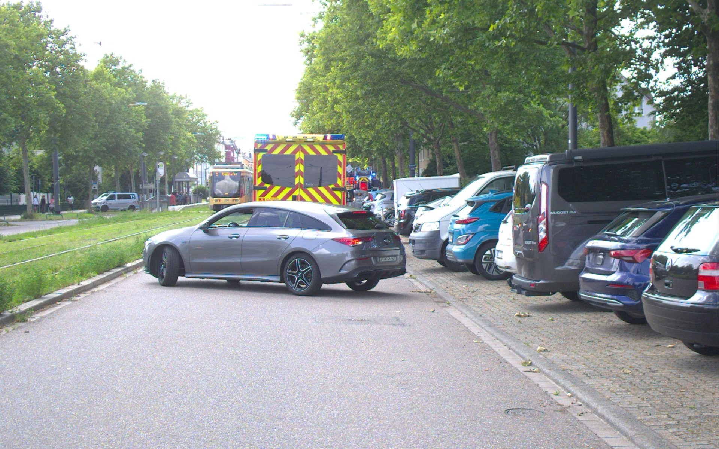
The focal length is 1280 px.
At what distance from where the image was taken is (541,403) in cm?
974

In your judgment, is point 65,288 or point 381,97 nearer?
point 65,288

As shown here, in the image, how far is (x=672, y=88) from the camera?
42.4 meters

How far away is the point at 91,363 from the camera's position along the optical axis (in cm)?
1156

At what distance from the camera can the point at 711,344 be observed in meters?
10.4

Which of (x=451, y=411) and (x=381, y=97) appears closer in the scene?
(x=451, y=411)

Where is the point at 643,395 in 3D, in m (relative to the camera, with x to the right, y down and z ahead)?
(2.17, 1.32, 9.74)

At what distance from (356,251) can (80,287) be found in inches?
163

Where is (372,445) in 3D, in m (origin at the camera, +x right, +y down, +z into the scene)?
(0.10, 1.40, 8.02)

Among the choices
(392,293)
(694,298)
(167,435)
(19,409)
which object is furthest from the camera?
(392,293)

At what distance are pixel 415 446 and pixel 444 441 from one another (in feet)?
0.72

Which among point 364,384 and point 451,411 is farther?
point 364,384

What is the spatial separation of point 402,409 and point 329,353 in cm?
333

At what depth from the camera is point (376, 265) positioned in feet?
63.7

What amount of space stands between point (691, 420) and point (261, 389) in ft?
11.0

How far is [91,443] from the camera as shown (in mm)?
7853

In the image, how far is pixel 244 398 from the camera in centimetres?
979

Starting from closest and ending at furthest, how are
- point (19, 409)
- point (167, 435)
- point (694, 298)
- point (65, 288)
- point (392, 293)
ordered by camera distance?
point (167, 435) → point (19, 409) → point (694, 298) → point (65, 288) → point (392, 293)

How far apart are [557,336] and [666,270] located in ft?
10.9

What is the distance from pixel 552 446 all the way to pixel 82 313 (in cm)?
911

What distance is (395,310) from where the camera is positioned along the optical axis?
1735 centimetres

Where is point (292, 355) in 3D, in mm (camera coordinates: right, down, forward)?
(-614, 1289, 12260)

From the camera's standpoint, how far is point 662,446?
7.93m
